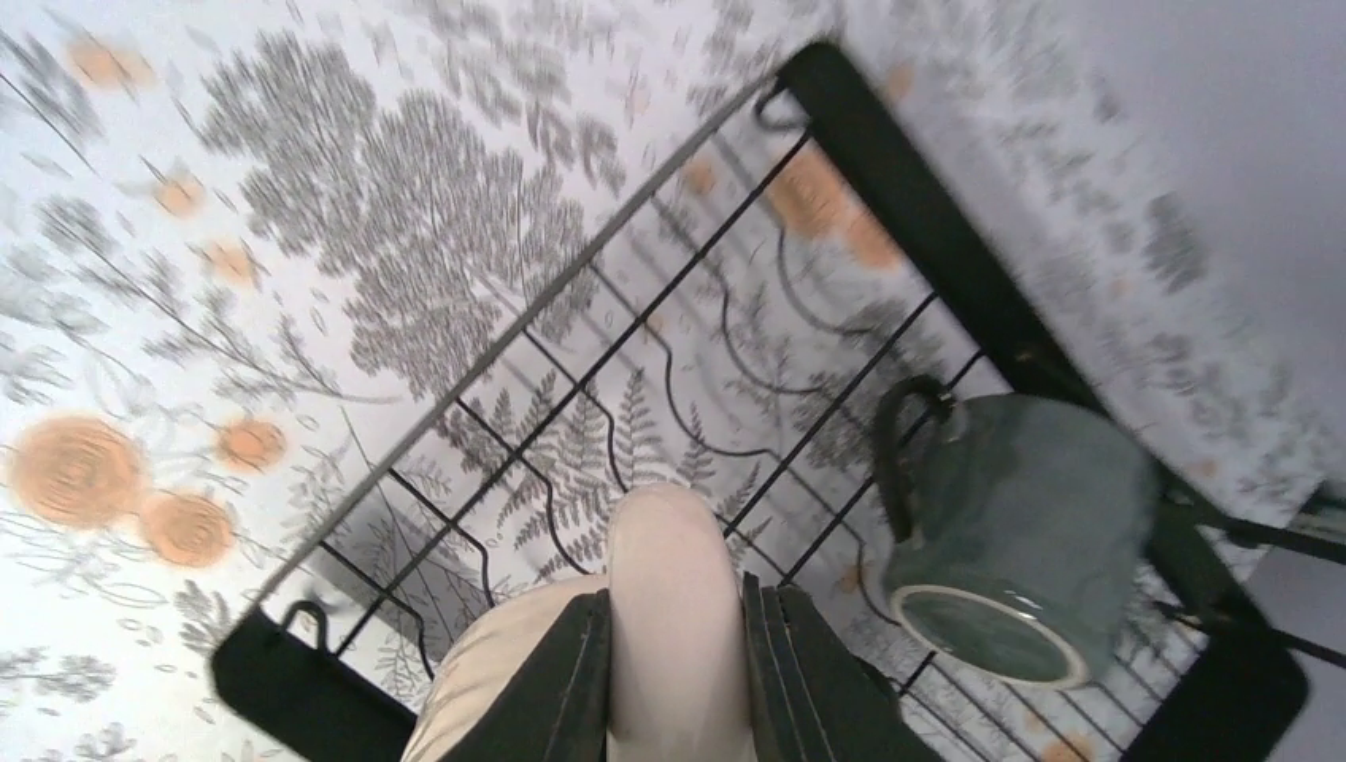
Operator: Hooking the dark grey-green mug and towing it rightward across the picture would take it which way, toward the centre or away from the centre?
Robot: Away from the centre
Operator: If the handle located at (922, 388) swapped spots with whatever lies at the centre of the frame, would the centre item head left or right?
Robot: Right
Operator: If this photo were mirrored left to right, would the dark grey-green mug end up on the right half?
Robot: No
